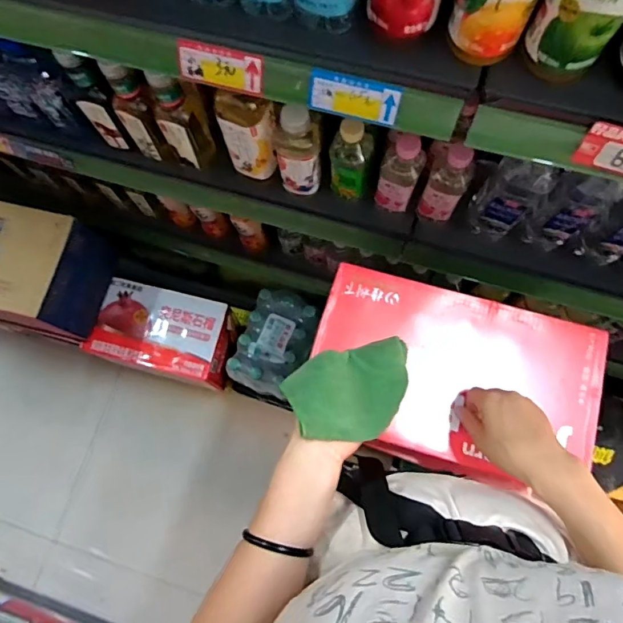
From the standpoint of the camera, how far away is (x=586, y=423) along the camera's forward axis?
55.1cm

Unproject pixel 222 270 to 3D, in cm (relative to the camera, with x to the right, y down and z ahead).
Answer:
(-24.9, -11.6, 125.6)

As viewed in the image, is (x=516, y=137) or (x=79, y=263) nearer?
(x=516, y=137)

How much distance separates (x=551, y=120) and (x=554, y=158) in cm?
3.7

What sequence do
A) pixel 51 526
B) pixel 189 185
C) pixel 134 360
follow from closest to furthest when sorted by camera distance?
pixel 189 185
pixel 134 360
pixel 51 526

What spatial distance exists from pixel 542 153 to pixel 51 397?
1675 millimetres

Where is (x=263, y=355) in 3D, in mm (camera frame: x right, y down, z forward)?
(-111, 103, 1048)

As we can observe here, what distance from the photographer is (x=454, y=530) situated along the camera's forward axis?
1.295 feet

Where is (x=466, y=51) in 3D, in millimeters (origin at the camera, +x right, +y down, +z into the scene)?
(139, -234, 403)

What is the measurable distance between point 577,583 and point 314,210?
64.8 centimetres

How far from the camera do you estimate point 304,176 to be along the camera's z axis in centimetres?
70.4

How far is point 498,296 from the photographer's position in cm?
94.0

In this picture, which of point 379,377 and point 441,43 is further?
point 379,377

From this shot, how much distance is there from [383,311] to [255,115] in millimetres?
322

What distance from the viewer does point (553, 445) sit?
0.450 metres

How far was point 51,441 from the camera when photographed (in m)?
1.530

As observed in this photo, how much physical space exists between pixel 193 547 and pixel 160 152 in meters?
1.253

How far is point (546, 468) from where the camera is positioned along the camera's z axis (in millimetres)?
427

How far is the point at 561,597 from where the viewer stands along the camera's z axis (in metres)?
0.267

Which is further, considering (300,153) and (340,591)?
(300,153)

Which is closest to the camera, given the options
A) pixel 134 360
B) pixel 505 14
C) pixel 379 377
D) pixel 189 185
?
pixel 505 14

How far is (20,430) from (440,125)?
1.684 meters

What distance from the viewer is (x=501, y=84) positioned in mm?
419
